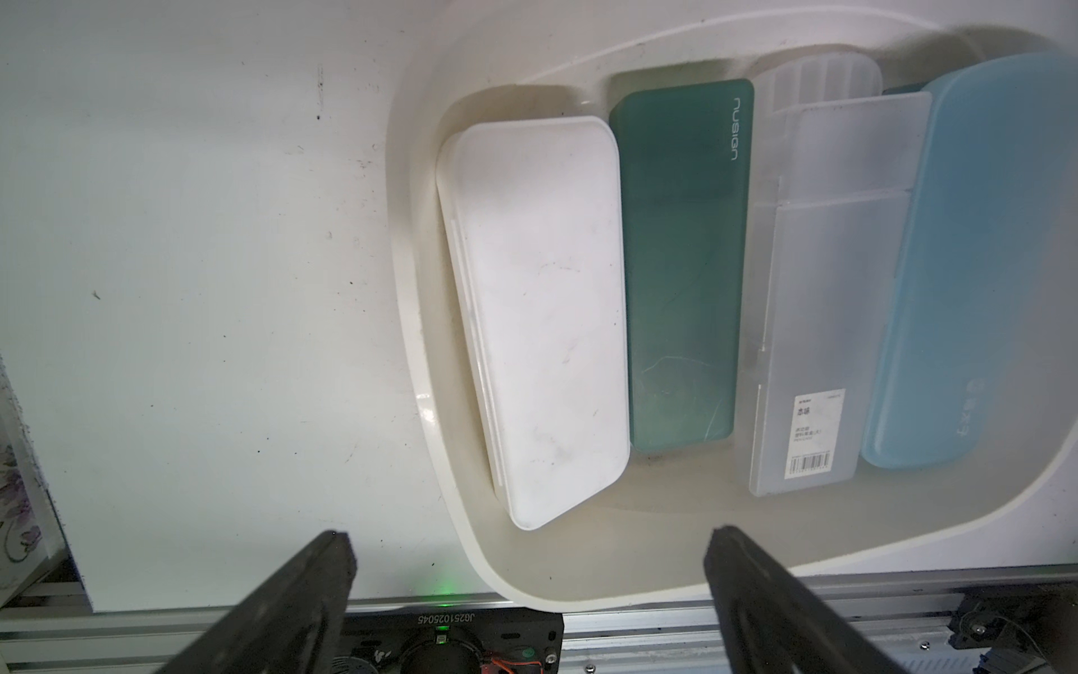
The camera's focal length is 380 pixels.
If this photo were rotated 90 degrees clockwise, would the frosted end up nearer the top or bottom? bottom
Suppose the image is mirrored so that its top and bottom trade places. Is the frosted then on the left or right side? right
